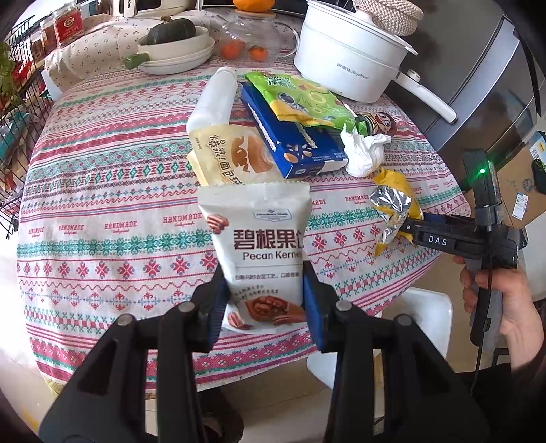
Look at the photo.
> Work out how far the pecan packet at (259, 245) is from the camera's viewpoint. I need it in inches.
Looks like 4.0 inches.
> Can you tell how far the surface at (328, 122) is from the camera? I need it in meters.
Somewhere near 0.232 meters.
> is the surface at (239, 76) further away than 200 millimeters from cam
yes
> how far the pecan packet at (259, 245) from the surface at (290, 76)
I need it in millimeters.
They're about 306 millimeters apart.
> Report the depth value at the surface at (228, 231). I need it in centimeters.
That's 10.1 centimeters.
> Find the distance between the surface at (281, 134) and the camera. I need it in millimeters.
221 millimeters.
